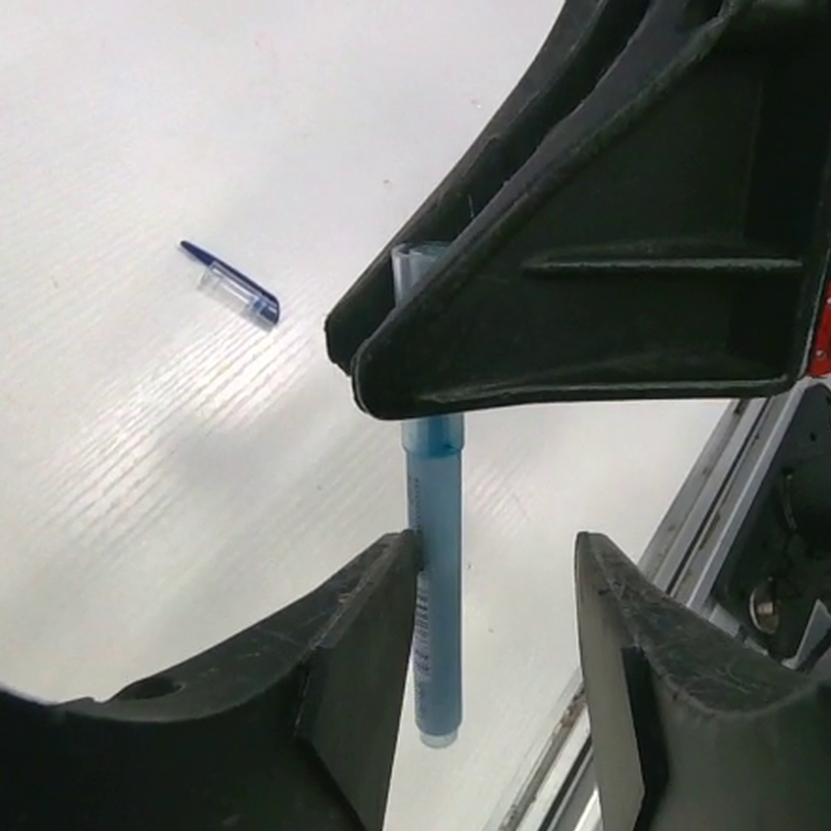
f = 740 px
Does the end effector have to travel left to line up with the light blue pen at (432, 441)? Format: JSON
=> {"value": true}
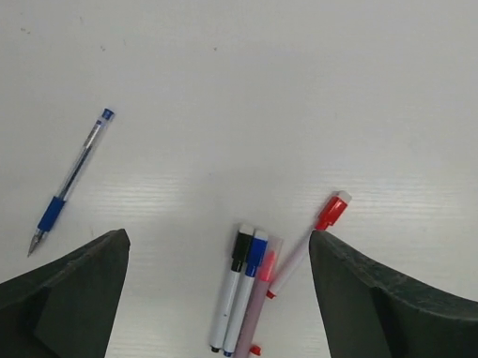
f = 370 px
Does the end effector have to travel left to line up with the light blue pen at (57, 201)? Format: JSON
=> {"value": true}
